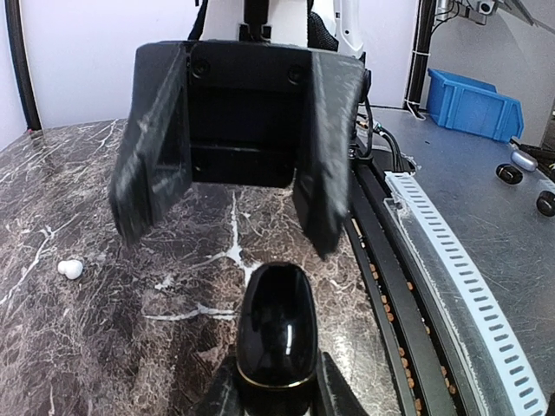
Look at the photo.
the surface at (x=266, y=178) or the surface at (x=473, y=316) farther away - The surface at (x=473, y=316).
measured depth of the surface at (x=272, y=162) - 136 mm.
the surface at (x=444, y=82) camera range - 533 mm.
